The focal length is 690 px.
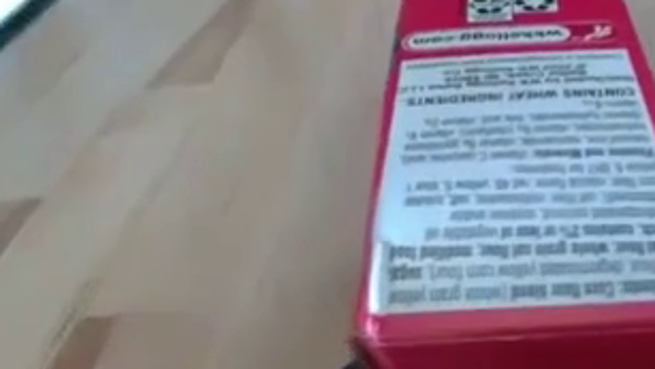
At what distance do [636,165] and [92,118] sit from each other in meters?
0.263

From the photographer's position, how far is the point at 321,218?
0.212 meters

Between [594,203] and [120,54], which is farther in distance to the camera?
[120,54]

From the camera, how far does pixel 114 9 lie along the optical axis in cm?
40.1

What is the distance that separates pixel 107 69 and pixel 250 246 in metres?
0.163

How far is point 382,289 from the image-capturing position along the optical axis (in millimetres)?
69

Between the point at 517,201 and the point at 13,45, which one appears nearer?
the point at 517,201

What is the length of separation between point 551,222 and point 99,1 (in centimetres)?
38.6

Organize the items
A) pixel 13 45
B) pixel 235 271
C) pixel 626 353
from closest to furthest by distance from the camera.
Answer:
1. pixel 626 353
2. pixel 235 271
3. pixel 13 45

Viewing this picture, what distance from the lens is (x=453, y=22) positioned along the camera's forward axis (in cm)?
10.8

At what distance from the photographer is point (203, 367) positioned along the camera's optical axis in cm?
17.8

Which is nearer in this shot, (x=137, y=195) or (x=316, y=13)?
(x=137, y=195)

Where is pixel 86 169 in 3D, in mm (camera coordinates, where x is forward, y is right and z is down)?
(272, -84, -4)

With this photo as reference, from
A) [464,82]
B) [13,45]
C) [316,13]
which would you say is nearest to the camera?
[464,82]

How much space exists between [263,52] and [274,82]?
2.9 cm

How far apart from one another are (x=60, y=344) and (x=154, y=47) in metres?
0.180

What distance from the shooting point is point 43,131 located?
0.306 meters

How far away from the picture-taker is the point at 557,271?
0.214 ft

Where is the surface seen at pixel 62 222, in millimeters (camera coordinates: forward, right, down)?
(248, -84, 13)

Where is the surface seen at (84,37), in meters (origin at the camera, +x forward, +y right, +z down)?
(0.377, -0.115, -0.071)

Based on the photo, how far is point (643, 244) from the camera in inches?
2.59

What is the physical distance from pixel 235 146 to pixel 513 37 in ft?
0.548

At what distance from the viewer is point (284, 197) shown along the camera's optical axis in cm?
22.6
